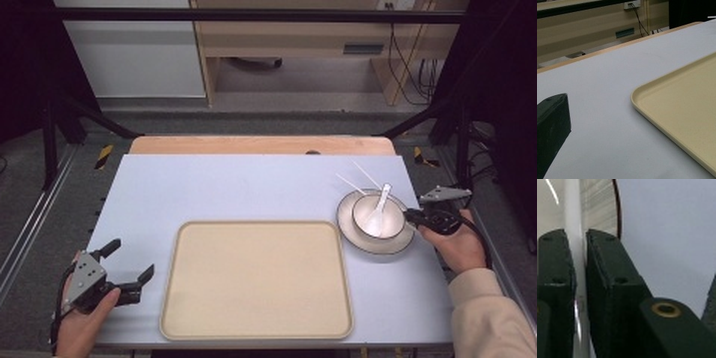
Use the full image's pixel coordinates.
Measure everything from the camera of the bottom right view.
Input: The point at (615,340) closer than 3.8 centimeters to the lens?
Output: No
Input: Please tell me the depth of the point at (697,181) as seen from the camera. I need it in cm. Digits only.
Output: 18
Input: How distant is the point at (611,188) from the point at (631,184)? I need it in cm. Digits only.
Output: 5
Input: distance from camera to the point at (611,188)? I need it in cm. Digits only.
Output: 13
